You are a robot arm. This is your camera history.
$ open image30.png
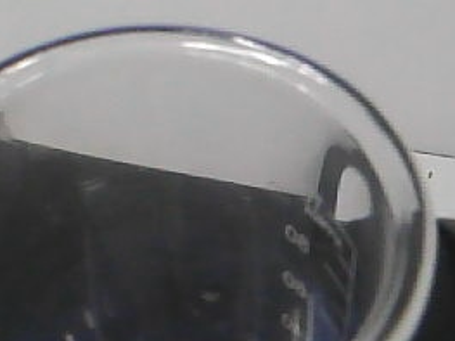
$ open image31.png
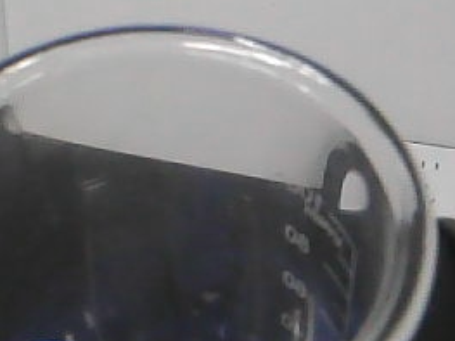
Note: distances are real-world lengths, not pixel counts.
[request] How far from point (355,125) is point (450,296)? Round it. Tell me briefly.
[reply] Point (450,296) and point (355,125) are 2 cm apart.
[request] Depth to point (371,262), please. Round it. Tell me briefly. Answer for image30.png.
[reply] Looking through the camera, point (371,262) is about 11 cm away.
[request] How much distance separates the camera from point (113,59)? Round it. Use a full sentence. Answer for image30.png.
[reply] Relative to the camera, point (113,59) sits at a depth of 11 cm.
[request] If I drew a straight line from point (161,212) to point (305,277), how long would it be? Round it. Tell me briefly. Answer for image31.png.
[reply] The straight-line distance between point (161,212) and point (305,277) is 2 cm.
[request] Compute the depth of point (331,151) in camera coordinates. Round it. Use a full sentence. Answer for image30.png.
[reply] The distance between the camera and point (331,151) comes out to 11 cm.
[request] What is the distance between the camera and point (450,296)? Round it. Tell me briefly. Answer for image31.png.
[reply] Point (450,296) lies at roughly 10 cm from the camera.
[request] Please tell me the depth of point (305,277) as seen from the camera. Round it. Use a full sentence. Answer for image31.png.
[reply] From where the picture was taken, point (305,277) is about 12 cm away.
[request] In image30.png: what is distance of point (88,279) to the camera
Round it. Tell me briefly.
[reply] Point (88,279) lies at roughly 12 cm from the camera.
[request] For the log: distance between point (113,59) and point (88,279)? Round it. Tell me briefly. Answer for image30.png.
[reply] Straight-line distance, point (113,59) to point (88,279): 3 cm.
